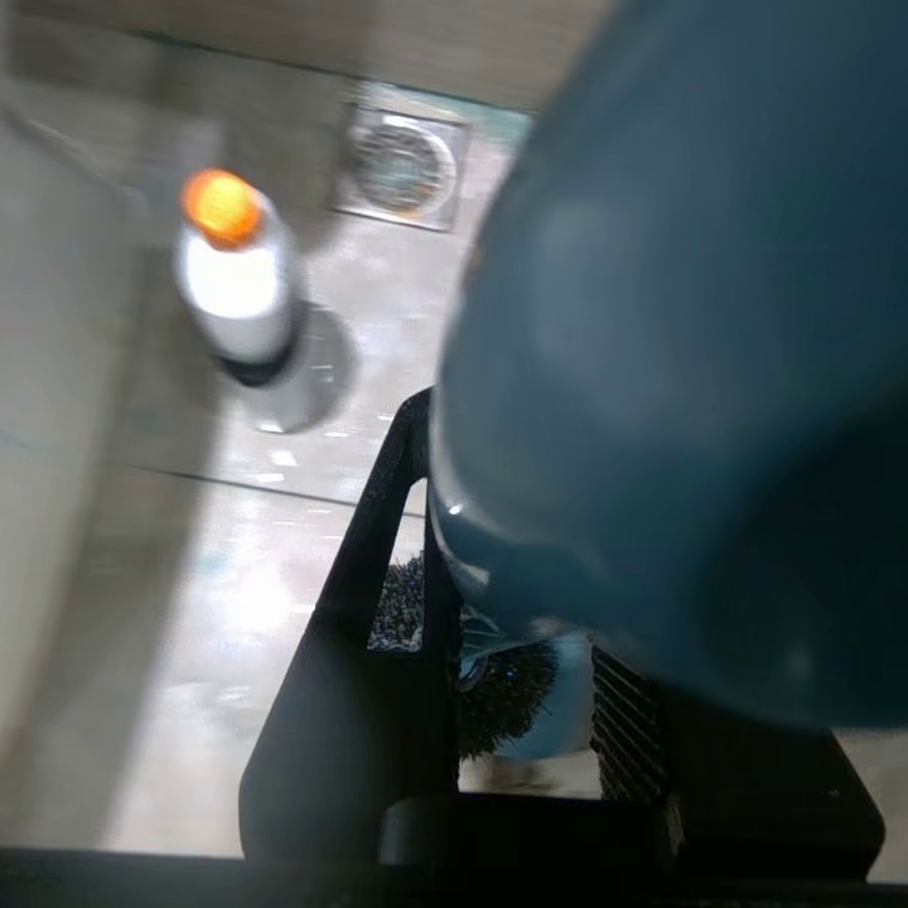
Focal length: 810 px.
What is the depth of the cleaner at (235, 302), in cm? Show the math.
Physical size ≈ 5.6 cm
Edges: (191, 311), (298, 291)
Size in pixels = √((298 - 191)² + (311 - 291)²) = 109 px
Depth = focal length × physical size / size in pixels = 810 × 5.6 / 109 = 41.6 cm
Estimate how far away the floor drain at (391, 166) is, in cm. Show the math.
Physical size ≈ 9.6 cm
Edges: (343, 158), (457, 178)
Size in pixels = √((457 - 343)² + (178 - 158)²) = 116 px
Depth = focal length × physical size / size in pixels = 810 × 9.6 / 116 = 67.0 cm
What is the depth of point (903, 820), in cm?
59.7
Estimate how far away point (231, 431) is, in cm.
62.1
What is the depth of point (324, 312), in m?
0.643
